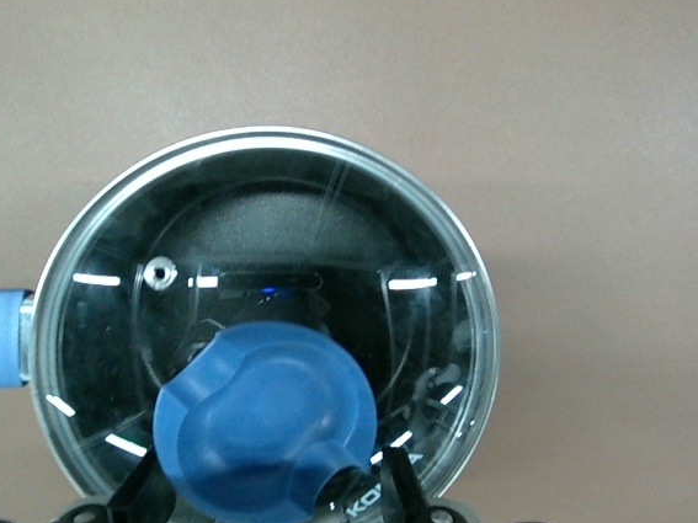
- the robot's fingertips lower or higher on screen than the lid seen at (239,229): lower
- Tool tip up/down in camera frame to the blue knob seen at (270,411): up
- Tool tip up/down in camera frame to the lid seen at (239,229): up
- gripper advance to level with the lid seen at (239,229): 2cm
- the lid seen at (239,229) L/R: left
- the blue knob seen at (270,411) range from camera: 13cm
